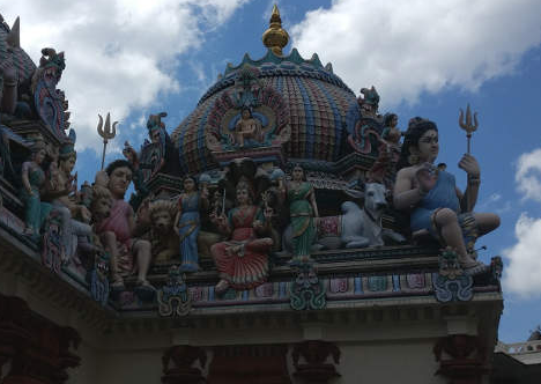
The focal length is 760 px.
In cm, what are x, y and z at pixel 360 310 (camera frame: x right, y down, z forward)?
(199, 265, 1744)

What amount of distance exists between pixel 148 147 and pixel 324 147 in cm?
608

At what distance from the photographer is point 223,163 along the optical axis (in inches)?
865

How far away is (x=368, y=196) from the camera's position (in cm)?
2054

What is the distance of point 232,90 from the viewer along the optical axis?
23554mm

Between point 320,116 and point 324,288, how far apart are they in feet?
31.0

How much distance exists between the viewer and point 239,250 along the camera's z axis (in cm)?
1881

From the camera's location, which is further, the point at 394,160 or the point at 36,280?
the point at 394,160

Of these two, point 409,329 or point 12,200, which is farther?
point 409,329

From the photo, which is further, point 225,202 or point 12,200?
point 225,202

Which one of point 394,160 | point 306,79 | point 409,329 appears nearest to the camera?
point 409,329

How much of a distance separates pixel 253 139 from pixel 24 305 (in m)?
9.56

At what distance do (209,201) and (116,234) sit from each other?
108 inches

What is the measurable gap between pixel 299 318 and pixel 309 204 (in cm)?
310

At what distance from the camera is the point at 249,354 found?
1797cm

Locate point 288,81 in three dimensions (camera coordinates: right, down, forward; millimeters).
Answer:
(634, -3973, 27561)

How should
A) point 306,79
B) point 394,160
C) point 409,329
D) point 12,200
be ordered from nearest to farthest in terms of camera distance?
point 12,200 < point 409,329 < point 394,160 < point 306,79

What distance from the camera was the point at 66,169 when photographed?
16.7 meters

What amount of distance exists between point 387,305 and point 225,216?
16.4 ft

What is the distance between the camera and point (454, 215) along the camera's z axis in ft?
59.0

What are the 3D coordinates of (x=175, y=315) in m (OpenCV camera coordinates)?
(-2.27, 2.93, 18.11)

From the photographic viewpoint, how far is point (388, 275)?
17660 mm

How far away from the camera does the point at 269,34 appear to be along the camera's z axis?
1205 inches
